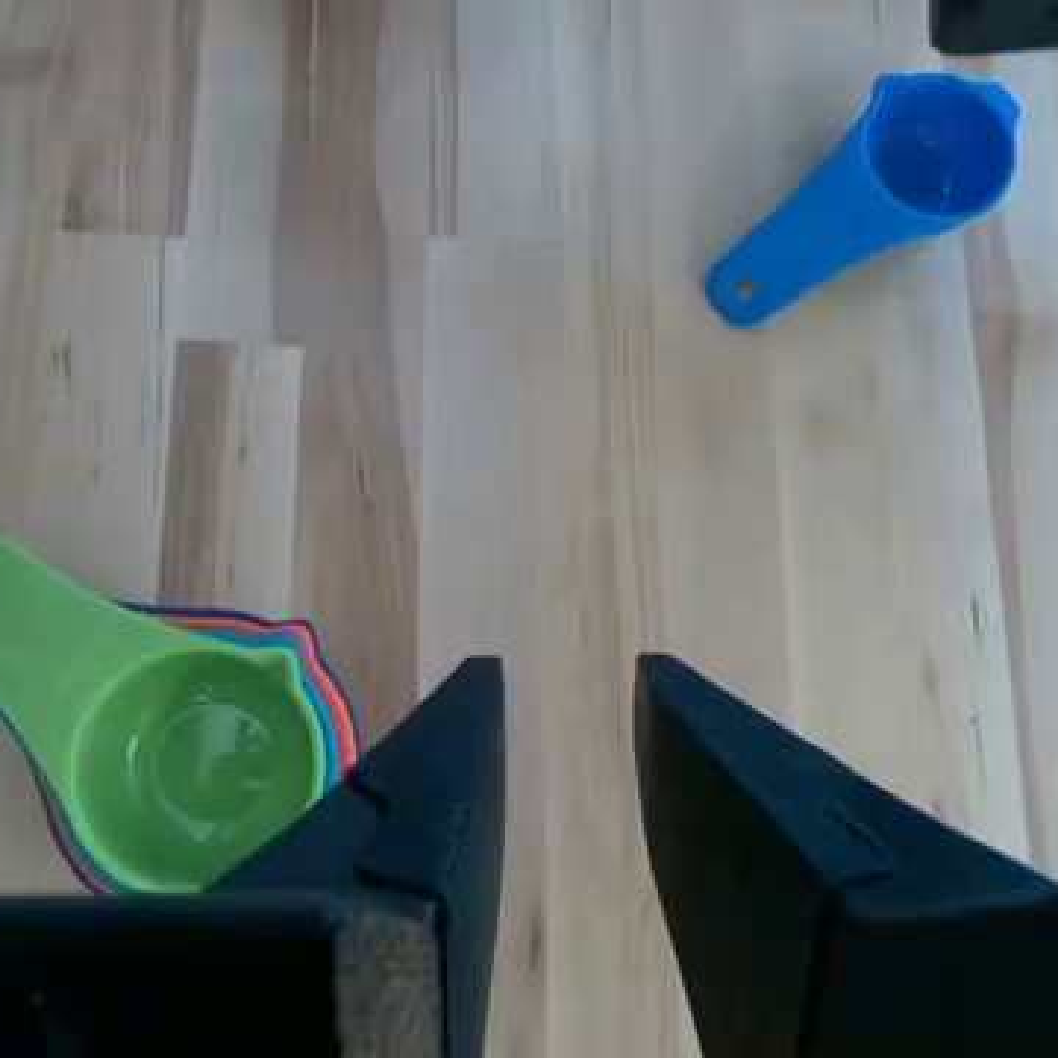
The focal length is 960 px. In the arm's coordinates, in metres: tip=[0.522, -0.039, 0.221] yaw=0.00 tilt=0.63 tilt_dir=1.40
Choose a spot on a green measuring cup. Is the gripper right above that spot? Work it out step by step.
Green measuring cup: at (160, 715)
Where the gripper would land: (438, 754)
Offset right in the picture ≈ -0.080 m
Offset up in the picture ≈ 0.008 m
Picture right, in the arm's axes = (cos(yaw), sin(yaw)) = (cos(0.00), sin(0.00)) = (1.000, 0.000)
Picture up, in the arm's axes = (-sin(yaw), cos(yaw)) = (0.000, 1.000)
Move = offset right × picture right + offset up × picture up = -0.080 × (1.000, 0.000) + 0.008 × (0.000, 1.000) = (-0.080, 0.008) m
New position = tip + move = (0.522, -0.039) + (-0.080, 0.008) = (0.442, -0.031) m
Distance to move = √((-0.080)² + 0.008²) = 0.080 m
Lined up (within 0.02 m)? 0.080 ≥ 0.02, so no
